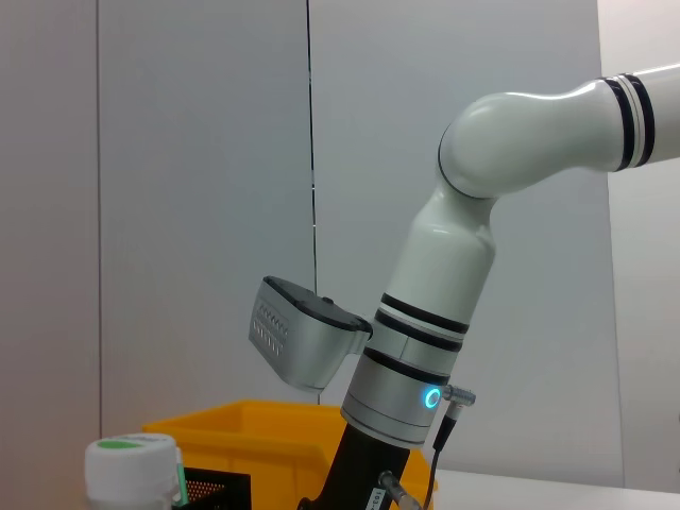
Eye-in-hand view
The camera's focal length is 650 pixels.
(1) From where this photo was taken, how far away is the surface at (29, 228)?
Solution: 54.0 cm, roughly.
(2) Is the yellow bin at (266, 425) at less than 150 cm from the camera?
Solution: Yes
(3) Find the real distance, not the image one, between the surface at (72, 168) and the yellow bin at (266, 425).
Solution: approx 30.7 cm
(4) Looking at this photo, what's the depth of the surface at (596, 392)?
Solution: The depth is 78.6 cm.
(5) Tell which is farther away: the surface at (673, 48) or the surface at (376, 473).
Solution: The farther one is the surface at (673, 48).
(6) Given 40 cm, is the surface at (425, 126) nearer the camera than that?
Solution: No
